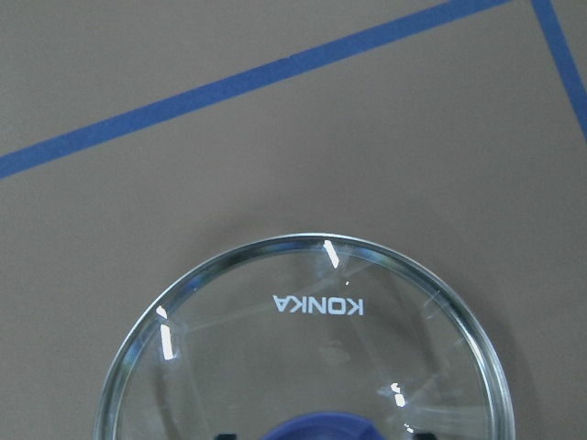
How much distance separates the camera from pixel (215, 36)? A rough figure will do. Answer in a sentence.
The range from the camera to pixel (215, 36) is 21 cm.

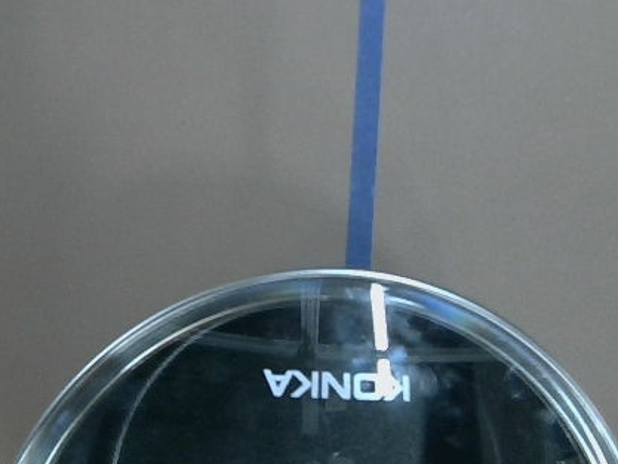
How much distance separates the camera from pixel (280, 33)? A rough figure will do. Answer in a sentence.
The range from the camera to pixel (280, 33) is 28 cm.

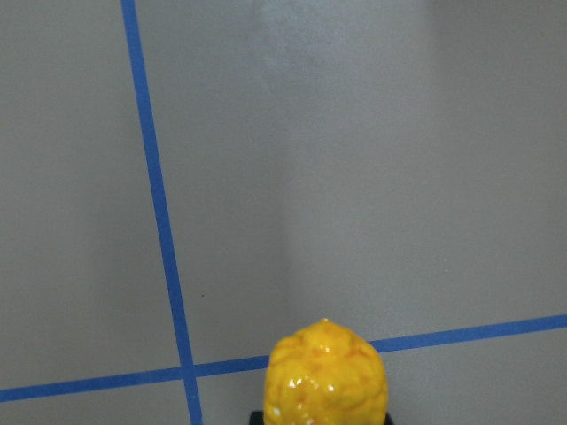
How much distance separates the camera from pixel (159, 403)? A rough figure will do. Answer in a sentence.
The range from the camera to pixel (159, 403) is 32 cm.

